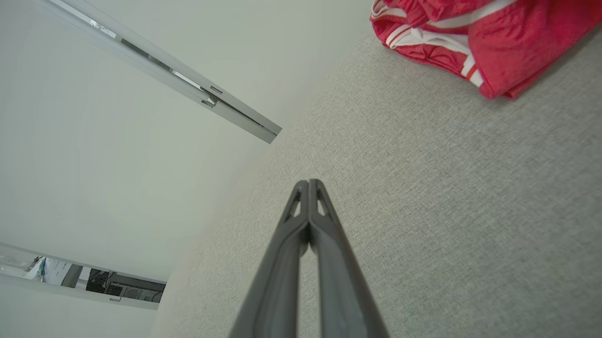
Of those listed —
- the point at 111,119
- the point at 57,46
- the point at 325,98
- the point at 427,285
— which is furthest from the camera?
the point at 111,119

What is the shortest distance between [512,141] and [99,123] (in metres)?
0.951

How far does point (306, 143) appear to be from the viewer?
12.79 inches

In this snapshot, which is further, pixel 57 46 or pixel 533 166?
pixel 57 46

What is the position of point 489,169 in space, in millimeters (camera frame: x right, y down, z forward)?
(115, 1, 137)

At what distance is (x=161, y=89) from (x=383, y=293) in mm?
766

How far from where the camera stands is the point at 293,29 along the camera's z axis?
630 millimetres

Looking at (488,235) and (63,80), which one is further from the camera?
(63,80)

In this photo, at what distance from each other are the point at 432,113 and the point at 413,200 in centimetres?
7.3

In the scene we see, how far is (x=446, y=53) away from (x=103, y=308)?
124.5 centimetres

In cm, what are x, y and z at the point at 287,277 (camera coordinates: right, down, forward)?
(-0.4, 3.0, 6.4)

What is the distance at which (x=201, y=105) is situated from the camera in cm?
72.0

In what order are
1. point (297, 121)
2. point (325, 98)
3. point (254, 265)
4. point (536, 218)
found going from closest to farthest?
point (536, 218) → point (254, 265) → point (325, 98) → point (297, 121)

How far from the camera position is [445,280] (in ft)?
0.435

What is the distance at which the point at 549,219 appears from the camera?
4.27 inches

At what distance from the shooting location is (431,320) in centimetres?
13.0

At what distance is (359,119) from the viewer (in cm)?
25.6

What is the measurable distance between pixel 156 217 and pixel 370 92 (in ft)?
3.296

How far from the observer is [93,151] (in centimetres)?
75.2

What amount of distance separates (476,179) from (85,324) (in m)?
1.287

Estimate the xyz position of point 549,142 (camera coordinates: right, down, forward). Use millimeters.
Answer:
(135, -13, 120)

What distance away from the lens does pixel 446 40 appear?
181 millimetres

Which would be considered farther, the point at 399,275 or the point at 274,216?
the point at 274,216
